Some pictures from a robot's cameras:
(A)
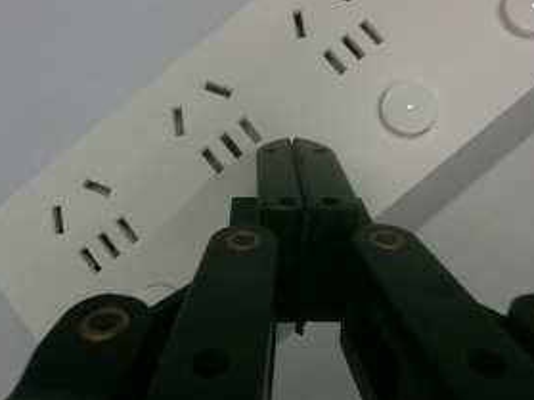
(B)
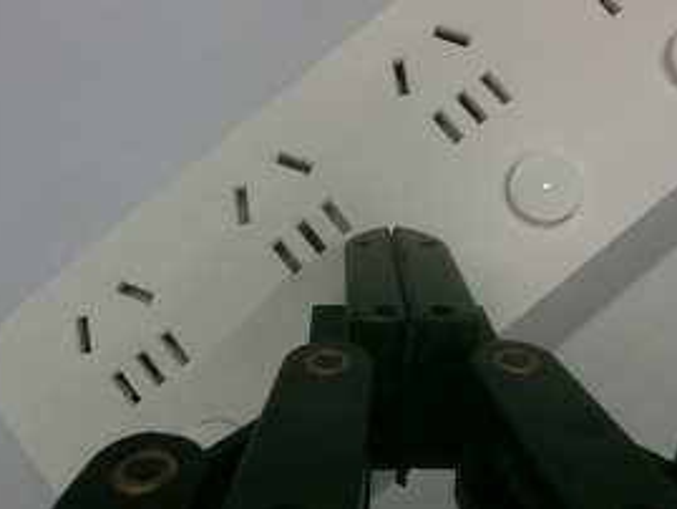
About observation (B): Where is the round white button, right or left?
right
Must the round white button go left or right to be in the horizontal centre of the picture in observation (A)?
left
